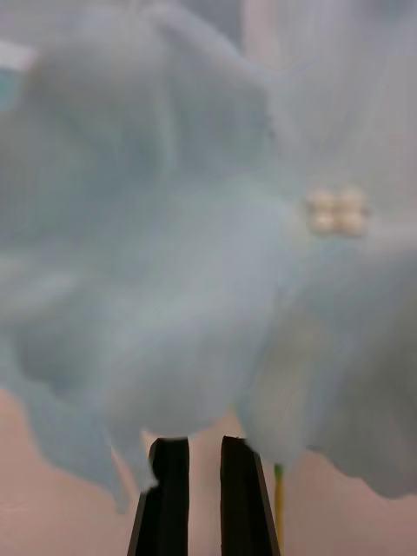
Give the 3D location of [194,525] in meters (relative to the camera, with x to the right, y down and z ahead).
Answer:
(-0.005, 0.096, 0.131)

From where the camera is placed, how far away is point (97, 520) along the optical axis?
0.430ft

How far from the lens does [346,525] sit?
0.129 metres

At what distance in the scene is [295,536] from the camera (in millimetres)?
129

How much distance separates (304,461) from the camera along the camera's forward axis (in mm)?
132

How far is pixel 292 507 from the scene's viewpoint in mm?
130

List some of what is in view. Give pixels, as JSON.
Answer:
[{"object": "pale petals", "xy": [200, 261]}]

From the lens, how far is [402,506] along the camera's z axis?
0.425 feet

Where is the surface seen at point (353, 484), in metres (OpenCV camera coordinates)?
(0.057, 0.080, 0.131)

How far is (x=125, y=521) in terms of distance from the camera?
0.132m

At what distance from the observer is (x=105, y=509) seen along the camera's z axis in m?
0.132
